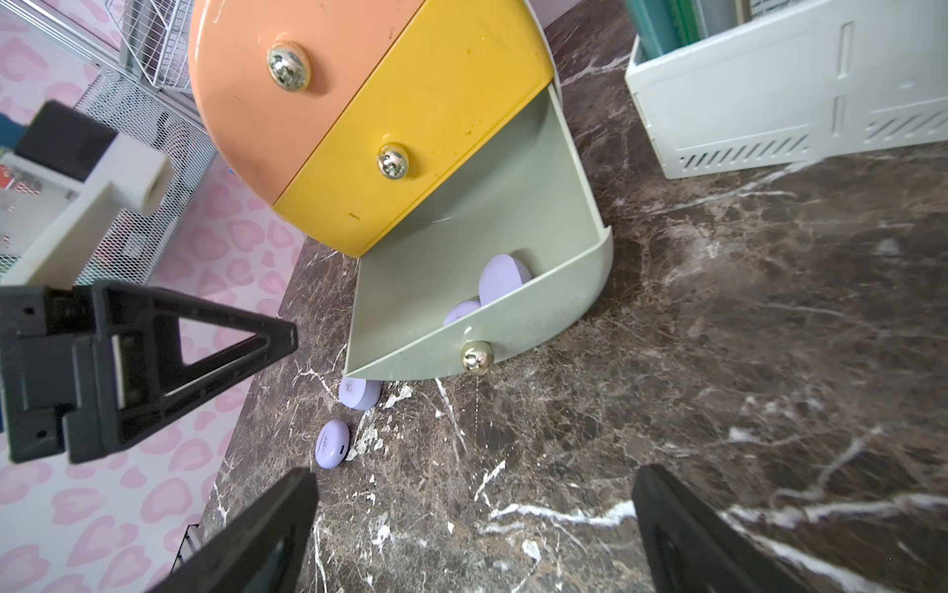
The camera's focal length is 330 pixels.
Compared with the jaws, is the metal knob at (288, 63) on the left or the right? Confirmed: left.
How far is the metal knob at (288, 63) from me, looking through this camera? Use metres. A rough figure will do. Maybe 0.18 meters.
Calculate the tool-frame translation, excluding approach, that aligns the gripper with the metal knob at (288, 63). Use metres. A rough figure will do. Go 0.10 meters to the left and 0.11 meters up.
